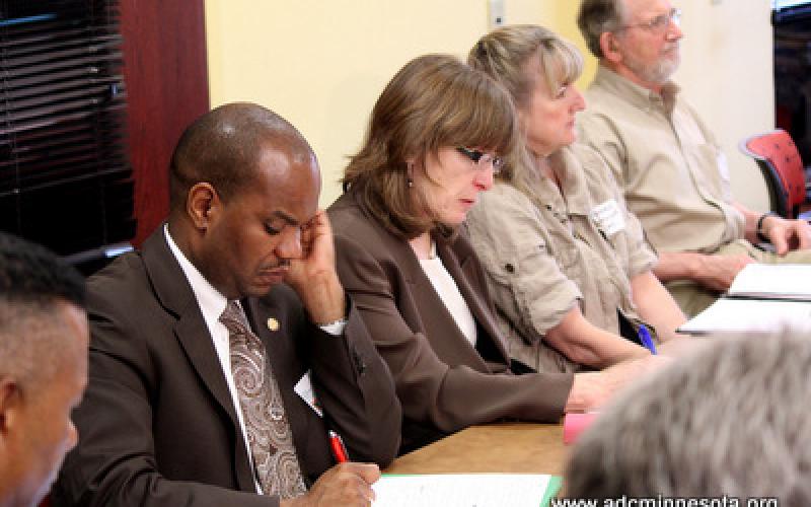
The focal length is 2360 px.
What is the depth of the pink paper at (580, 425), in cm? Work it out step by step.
Opposite edges: (594, 412), (565, 444)
True size ≈ 8.5 cm
Size in the image = √((594 − 565)² + (444 − 412)²) = 43 px
Depth = focal length × true size / size in the image = 2360 × 8.5 / 43 = 466.5 cm
